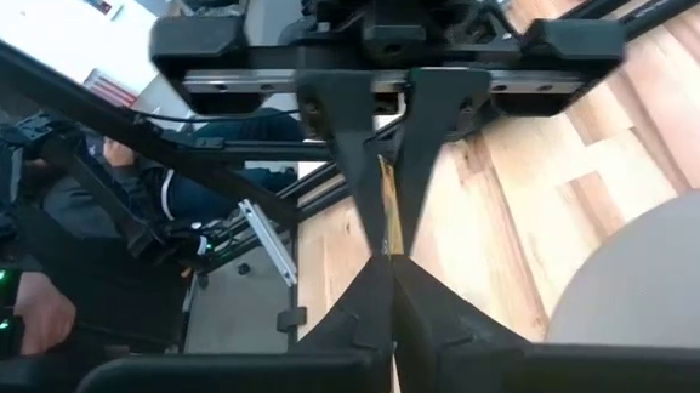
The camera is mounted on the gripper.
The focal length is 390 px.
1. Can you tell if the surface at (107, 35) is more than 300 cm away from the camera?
yes
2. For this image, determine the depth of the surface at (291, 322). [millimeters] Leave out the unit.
568
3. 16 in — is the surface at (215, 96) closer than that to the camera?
yes
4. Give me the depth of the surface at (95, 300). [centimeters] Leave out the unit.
170.4
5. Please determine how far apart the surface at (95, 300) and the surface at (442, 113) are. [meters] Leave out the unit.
1.992
